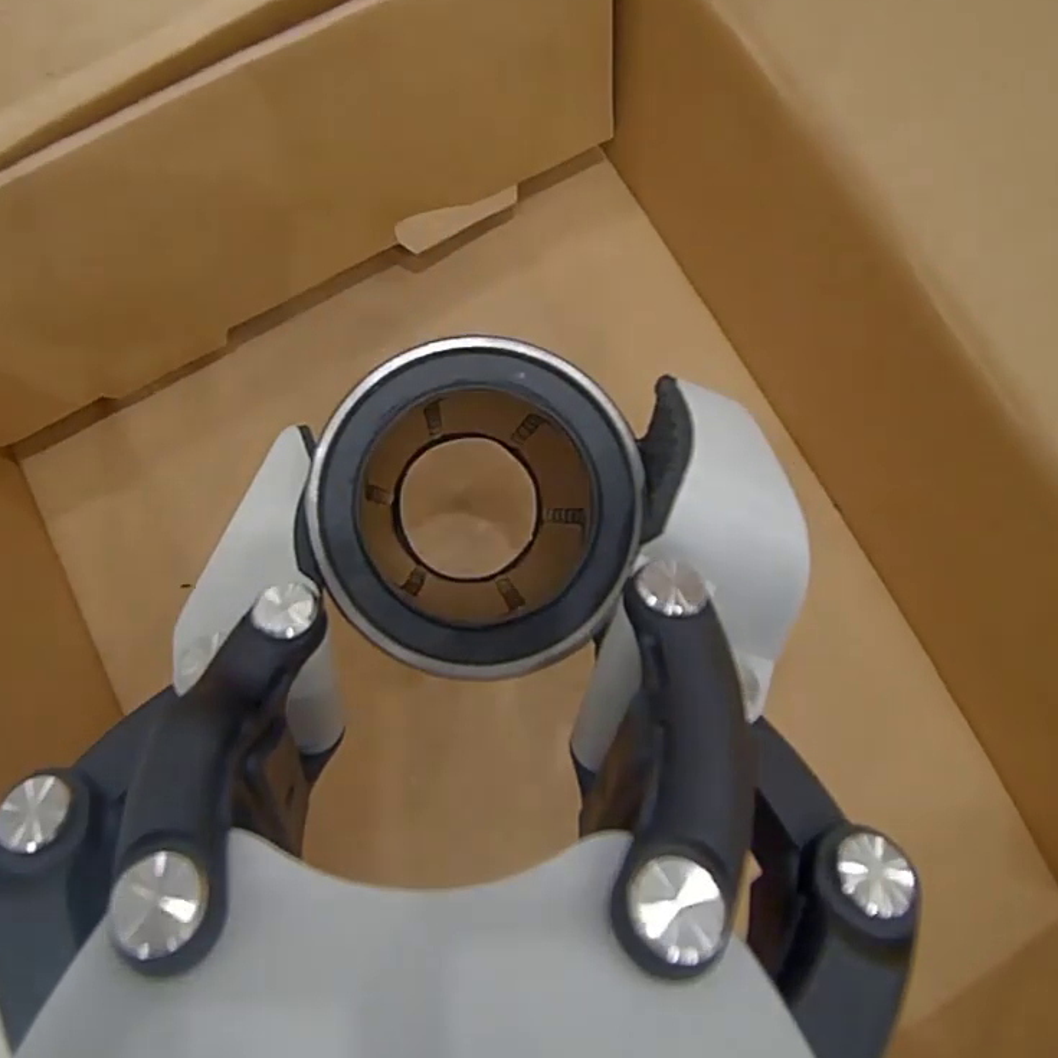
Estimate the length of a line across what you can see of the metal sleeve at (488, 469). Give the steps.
Physical size ≈ 5.2 cm
Edge pixels: (410, 666), (537, 349)
Size in the image = √((537 − 410)² + (666 − 349)²) = 341 px
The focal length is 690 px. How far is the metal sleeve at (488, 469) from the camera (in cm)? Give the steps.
Distance from the camera = focal length × physical size ÷ size in the image = 690 × 5.2 ÷ 341 = 10.5 cm
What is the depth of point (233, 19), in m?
0.148
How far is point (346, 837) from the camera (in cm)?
17.8
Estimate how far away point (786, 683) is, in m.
0.177
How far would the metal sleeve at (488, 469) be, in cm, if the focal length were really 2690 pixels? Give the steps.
Distance from the camera = focal length × physical size ÷ size in the image = 2690 × 5.2 ÷ 341 = 41.0 cm
